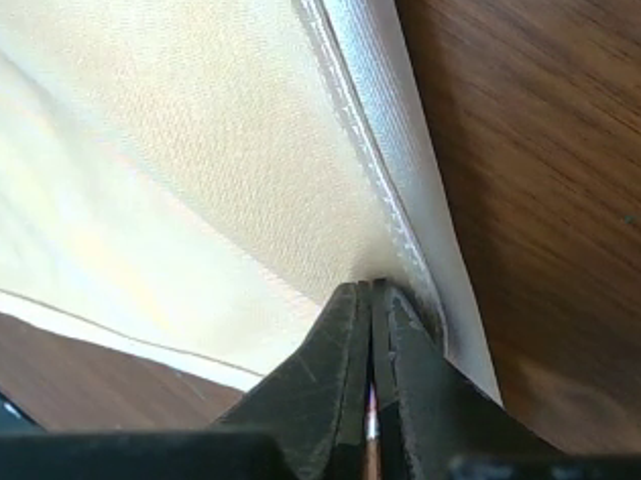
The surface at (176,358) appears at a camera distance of 22.4 cm.
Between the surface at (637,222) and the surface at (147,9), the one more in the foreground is the surface at (637,222).
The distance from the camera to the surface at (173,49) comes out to 14.2 cm.
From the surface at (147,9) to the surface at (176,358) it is 11.2 cm.
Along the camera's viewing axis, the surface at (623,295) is 11.9 cm out.
